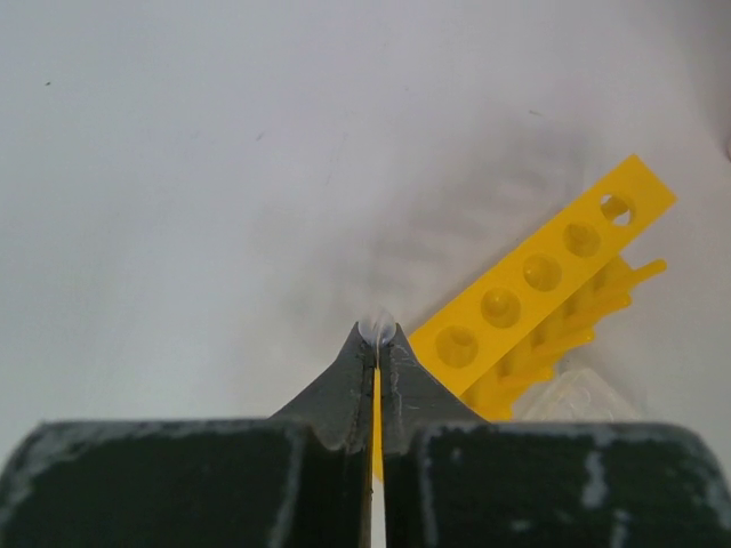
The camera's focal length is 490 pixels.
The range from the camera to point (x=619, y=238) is 27 centimeters.
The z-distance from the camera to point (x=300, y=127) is 38 centimeters.
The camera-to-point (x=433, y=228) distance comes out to 36 centimeters.
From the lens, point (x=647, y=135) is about 40 centimeters away.
